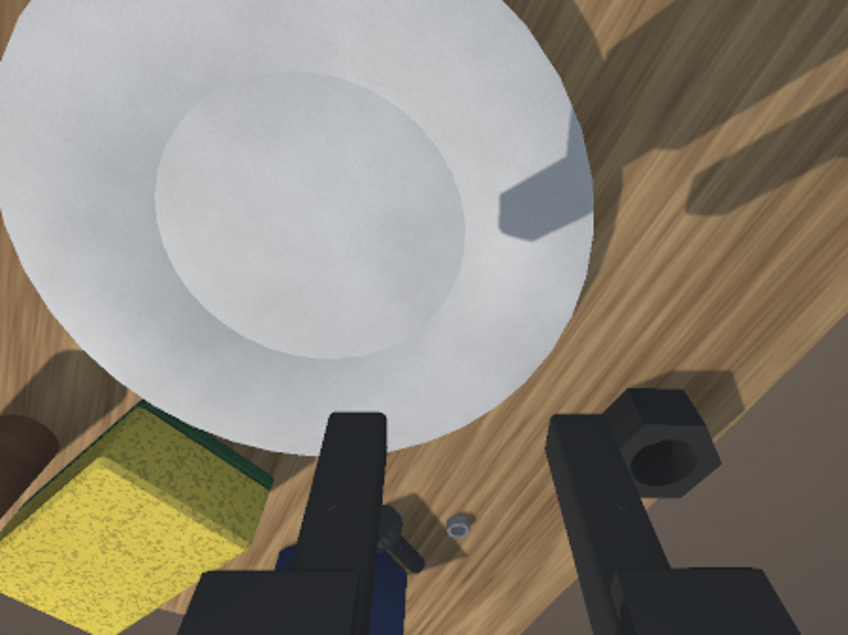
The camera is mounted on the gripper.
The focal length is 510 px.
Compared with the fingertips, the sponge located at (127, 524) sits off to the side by 12.0 centimeters left.
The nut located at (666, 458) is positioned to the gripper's right.
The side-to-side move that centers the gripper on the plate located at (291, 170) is 5.0 centimeters left.
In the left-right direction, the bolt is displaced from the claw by 2.6 centimeters left.
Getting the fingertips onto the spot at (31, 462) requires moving 16.4 centimeters left, 6.7 centimeters down and 5.8 centimeters forward.
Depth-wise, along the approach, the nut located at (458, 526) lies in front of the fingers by 6.9 centimeters.
